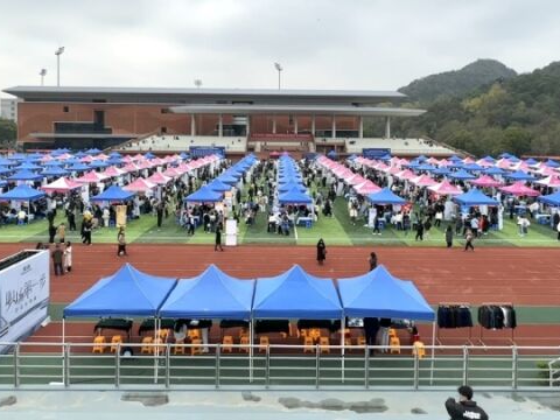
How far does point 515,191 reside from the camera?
121 feet

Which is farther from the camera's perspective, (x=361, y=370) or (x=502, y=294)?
(x=502, y=294)

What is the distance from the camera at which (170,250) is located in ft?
86.0

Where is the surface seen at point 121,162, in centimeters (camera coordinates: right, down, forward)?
(-1320, -395, 5673)

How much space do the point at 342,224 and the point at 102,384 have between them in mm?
23145

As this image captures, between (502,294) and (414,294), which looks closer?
(414,294)

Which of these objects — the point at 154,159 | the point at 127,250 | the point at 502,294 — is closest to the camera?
the point at 502,294

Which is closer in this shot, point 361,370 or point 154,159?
point 361,370

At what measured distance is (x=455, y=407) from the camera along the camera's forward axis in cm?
720

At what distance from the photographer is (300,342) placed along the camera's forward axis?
1432 cm

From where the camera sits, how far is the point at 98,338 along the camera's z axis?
13.4m

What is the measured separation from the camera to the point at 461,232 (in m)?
30.9

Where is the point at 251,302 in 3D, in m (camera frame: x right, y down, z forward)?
(-0.56, 1.83, 13.40)

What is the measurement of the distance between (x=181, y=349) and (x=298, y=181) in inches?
1098

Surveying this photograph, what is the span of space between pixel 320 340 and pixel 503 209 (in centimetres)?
2677

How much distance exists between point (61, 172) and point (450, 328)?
3630cm

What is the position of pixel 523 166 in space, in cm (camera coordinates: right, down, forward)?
(2008, -361, 5567)

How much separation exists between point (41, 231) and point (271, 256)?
37.9 ft

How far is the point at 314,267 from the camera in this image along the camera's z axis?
22925 millimetres

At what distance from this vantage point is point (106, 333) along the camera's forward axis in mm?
14726

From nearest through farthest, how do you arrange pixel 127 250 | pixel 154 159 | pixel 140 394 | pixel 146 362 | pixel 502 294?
1. pixel 140 394
2. pixel 146 362
3. pixel 502 294
4. pixel 127 250
5. pixel 154 159

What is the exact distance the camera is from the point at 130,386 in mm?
10842

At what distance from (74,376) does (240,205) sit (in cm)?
2583
